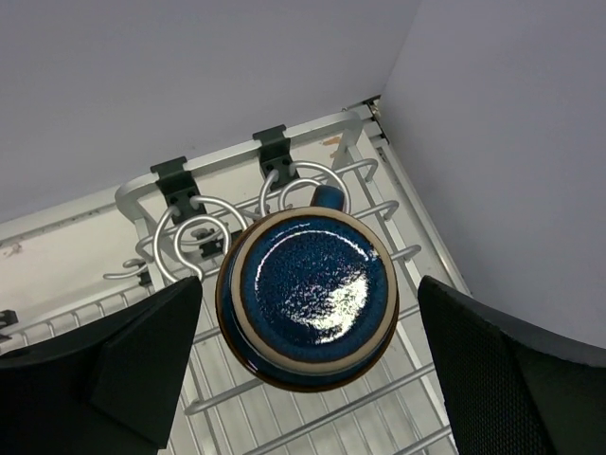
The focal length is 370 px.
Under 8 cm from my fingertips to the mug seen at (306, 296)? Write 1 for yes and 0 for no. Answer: 1
